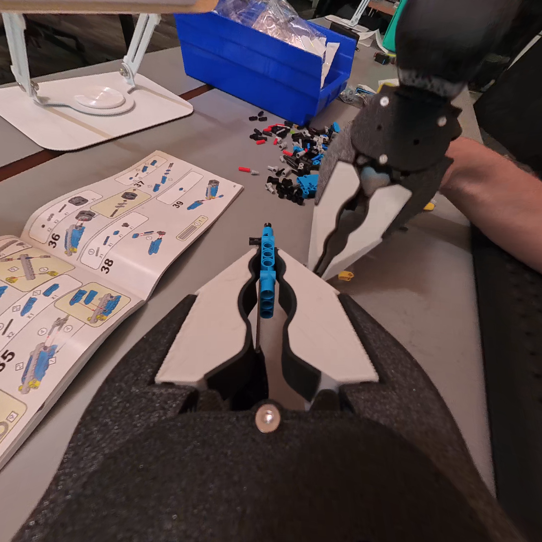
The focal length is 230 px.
[request] For the log: distance between the spot at pixel [473, 237] and the blue perforated beam at [267, 275]? A rough figure will do.
[reply] 36 cm.
[request] How far back from the lens is the spot at pixel [473, 237]? A rough figure will do.
[reply] 33 cm.
[request] Next, the distance between the spot at pixel [99, 242] and the spot at pixel [445, 245]. A rough figure will do.
[reply] 41 cm.
[request] I'd like the distance from the camera to the blue perforated beam at [267, 275]. A rough figure will do.
[reply] 12 cm.
